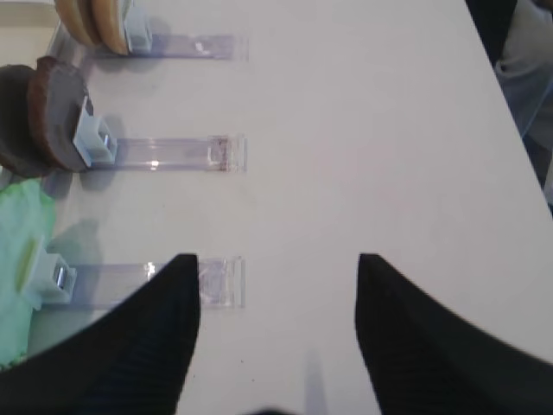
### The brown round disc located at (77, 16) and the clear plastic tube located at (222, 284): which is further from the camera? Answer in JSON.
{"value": "brown round disc"}

